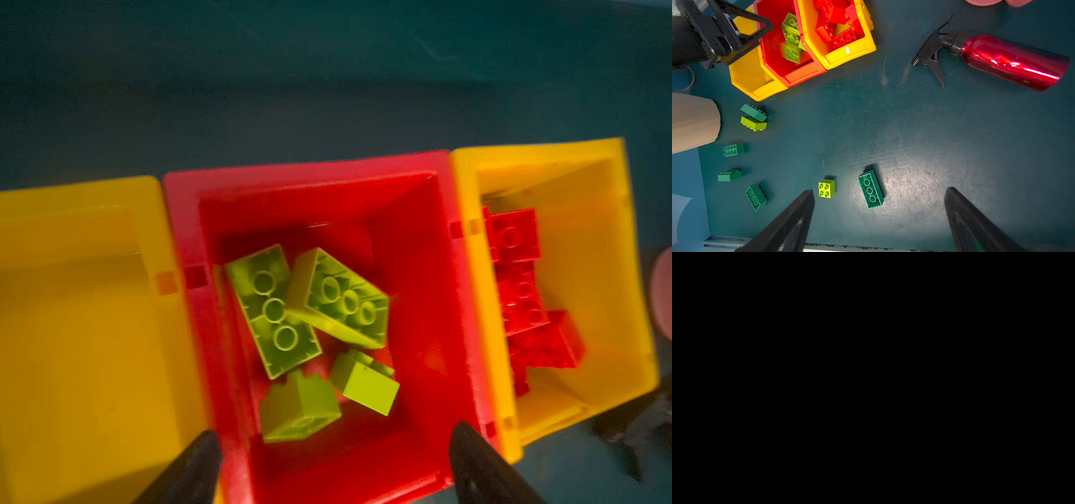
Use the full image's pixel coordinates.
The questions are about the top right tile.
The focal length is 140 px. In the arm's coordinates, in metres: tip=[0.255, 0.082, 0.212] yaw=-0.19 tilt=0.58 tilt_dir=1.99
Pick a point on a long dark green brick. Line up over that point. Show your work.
Long dark green brick: pixel (870, 192)
Going straight down, the gripper lands at: (907, 143)
Error right in the image: about -0.073 m
Error up in the image: about -0.096 m
Image right, in the arm's axes = (cos(yaw), sin(yaw)) = (cos(-0.19), sin(-0.19)) = (0.982, -0.189)
Image up, in the arm's axes = (-sin(yaw), cos(yaw)) = (0.189, 0.982)
Move = error right * image right + error up * image up = -0.073 * (0.982, -0.189) + (-0.096) * (0.189, 0.982) = (-0.090, -0.080) m
Goal = tip + move = (0.255, 0.082) + (-0.090, -0.080) = (0.165, 0.002) m
Length of the move = sqrt((-0.090)^2 + (-0.080)^2) = 0.120 m
Already lined up (within 0.02 m)? 0.120 >= 0.02, so no
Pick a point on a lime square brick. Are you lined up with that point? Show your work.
Lime square brick: pixel (826, 188)
Going straight down, the gripper lands at: (907, 143)
Error right in the image: about -0.181 m
Error up in the image: about -0.105 m
Image right, in the arm's axes = (cos(yaw), sin(yaw)) = (cos(-0.19), sin(-0.19)) = (0.982, -0.189)
Image up, in the arm's axes = (-sin(yaw), cos(yaw)) = (0.189, 0.982)
Move = error right * image right + error up * image up = -0.181 * (0.982, -0.189) + (-0.105) * (0.189, 0.982) = (-0.198, -0.069) m
Goal = tip + move = (0.255, 0.082) + (-0.198, -0.069) = (0.057, 0.013) m
Length of the move = sqrt((-0.198)^2 + (-0.069)^2) = 0.210 m
Lined up (within 0.02 m)? 0.210 >= 0.02, so no
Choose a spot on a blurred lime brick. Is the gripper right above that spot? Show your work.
Blurred lime brick: pixel (791, 53)
Going straight down, the gripper lands at: (907, 143)
Error right in the image: about -0.271 m
Error up in the image: about 0.193 m
Image right, in the arm's axes = (cos(yaw), sin(yaw)) = (cos(-0.19), sin(-0.19)) = (0.982, -0.189)
Image up, in the arm's axes = (-sin(yaw), cos(yaw)) = (0.189, 0.982)
Move = error right * image right + error up * image up = -0.271 * (0.982, -0.189) + 0.193 * (0.189, 0.982) = (-0.230, 0.241) m
Goal = tip + move = (0.255, 0.082) + (-0.230, 0.241) = (0.025, 0.323) m
Length of the move = sqrt((-0.230)^2 + 0.241^2) = 0.333 m
Lined up (within 0.02 m)? 0.333 >= 0.02, so no
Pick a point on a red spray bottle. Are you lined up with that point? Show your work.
Red spray bottle: pixel (1010, 61)
Going straight down, the gripper lands at: (907, 143)
Error right in the image: about 0.146 m
Error up in the image: about 0.122 m
Image right, in the arm's axes = (cos(yaw), sin(yaw)) = (cos(-0.19), sin(-0.19)) = (0.982, -0.189)
Image up, in the arm's axes = (-sin(yaw), cos(yaw)) = (0.189, 0.982)
Move = error right * image right + error up * image up = 0.146 * (0.982, -0.189) + 0.122 * (0.189, 0.982) = (0.166, 0.092) m
Goal = tip + move = (0.255, 0.082) + (0.166, 0.092) = (0.421, 0.174) m
Length of the move = sqrt(0.166^2 + 0.092^2) = 0.190 m
Lined up (within 0.02 m)? 0.190 >= 0.02, so no
